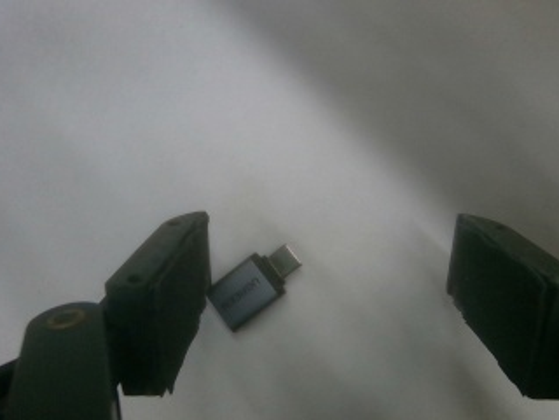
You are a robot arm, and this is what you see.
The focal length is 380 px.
<question>What's the camera depth reading for the point at (353, 121)? Roughly is fine.</question>
<answer>roughly 12 cm</answer>
<question>distance between the point at (140, 30) and the point at (498, 95)? Roughly is fine.</question>
<answer>roughly 13 cm</answer>
<question>I need the actual distance from the point at (537, 182) to the point at (353, 121), not the on-screen one. Roughly is fine.</question>
<answer>roughly 6 cm</answer>
<question>Tell me the distance from the camera to the point at (463, 151). Roughly is fine.</question>
<answer>roughly 12 cm</answer>
